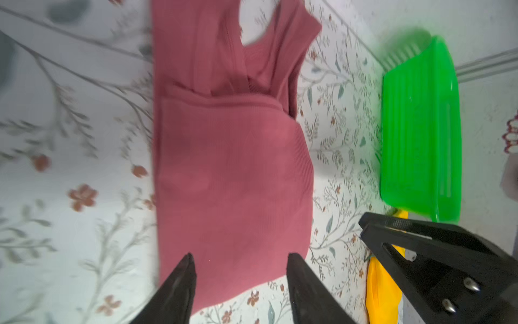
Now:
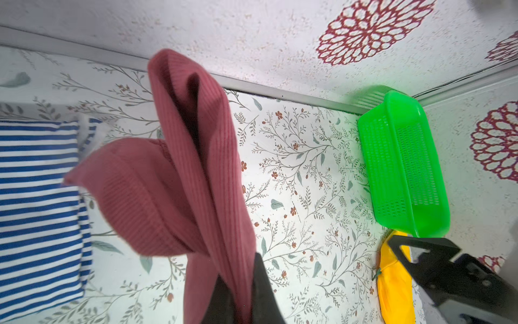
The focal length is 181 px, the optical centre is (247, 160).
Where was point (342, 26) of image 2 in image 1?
out of view
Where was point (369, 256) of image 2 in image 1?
hidden
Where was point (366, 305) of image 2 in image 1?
[352, 288]
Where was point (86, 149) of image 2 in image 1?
out of view
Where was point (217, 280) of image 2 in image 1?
moved
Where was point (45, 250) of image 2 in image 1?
out of view
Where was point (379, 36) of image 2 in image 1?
out of view
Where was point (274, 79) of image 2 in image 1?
out of view
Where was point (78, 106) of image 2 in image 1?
out of view
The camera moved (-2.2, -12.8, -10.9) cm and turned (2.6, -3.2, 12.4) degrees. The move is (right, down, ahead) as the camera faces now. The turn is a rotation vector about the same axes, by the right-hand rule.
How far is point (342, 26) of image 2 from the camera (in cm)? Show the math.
In image 1: out of view, so can't triangulate
Estimated depth ≈ 28.9 cm
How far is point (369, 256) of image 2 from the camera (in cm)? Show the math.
In image 1: hidden, so can't triangulate
Estimated depth ≈ 44.4 cm
